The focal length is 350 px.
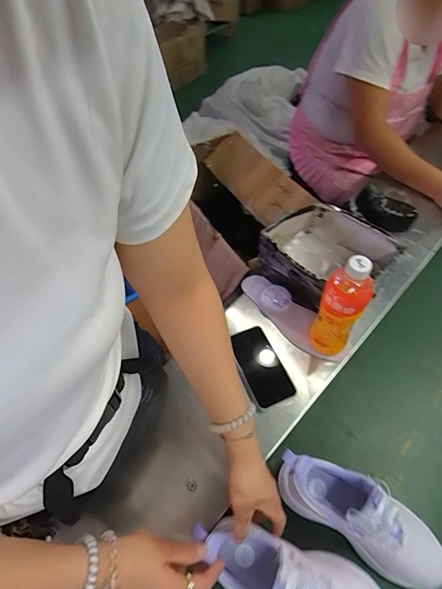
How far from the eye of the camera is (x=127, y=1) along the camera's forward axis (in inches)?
6.67

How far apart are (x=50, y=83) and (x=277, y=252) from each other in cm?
52.4

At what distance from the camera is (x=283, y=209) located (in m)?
1.11

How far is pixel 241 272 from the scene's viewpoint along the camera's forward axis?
883 mm

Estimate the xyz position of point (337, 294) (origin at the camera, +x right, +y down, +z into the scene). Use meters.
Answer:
(0.166, 0.000, 0.498)

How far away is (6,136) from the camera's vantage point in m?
0.15

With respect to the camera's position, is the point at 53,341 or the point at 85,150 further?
the point at 53,341

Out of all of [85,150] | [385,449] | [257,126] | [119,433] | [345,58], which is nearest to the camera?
[85,150]

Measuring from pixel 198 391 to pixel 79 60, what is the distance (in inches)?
13.20

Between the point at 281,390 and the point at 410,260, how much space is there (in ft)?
1.41

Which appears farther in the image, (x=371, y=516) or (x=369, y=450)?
(x=369, y=450)

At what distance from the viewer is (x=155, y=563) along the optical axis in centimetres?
36.9

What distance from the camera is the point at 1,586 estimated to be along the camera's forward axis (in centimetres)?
30.2

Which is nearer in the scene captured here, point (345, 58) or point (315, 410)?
point (315, 410)

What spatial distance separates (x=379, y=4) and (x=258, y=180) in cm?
53.4

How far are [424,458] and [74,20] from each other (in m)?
0.68

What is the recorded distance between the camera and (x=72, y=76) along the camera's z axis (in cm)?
16.0

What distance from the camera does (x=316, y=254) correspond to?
71.9 centimetres

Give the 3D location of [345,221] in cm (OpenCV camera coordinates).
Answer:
(24.2, -14.2, 67.5)

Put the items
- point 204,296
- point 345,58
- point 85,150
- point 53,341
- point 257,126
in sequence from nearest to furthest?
1. point 85,150
2. point 53,341
3. point 204,296
4. point 345,58
5. point 257,126

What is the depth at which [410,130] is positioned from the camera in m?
1.20

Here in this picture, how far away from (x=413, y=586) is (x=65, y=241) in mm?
572

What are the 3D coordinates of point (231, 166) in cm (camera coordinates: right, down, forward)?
(3.9, -45.5, 124.1)
